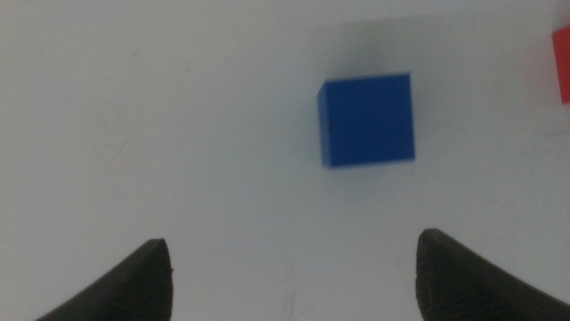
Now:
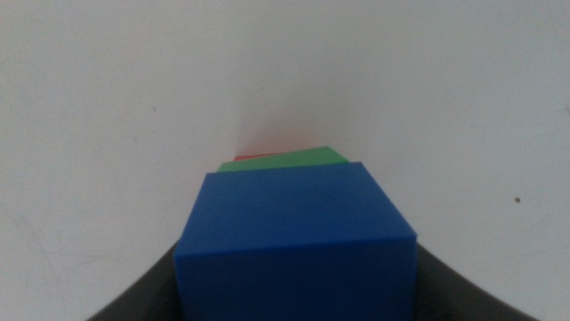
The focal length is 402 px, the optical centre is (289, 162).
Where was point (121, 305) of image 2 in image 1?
on the gripper
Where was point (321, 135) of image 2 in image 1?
out of view
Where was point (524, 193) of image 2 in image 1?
out of view
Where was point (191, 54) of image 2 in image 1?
out of view
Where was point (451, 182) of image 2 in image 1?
out of view
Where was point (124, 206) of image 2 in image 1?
[464, 72]
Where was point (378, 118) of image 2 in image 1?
out of view
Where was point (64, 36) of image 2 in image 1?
out of view
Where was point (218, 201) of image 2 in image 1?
moved
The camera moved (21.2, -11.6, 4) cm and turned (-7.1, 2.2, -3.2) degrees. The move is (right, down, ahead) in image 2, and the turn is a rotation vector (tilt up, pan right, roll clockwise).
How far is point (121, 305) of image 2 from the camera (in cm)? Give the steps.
Match in image 1: it moves with the camera, so can't triangulate
Depth by eye ≈ 8.0 cm
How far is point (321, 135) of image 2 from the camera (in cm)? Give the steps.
Match in image 1: out of view, so can't triangulate
Depth by eye ≈ 23.6 cm
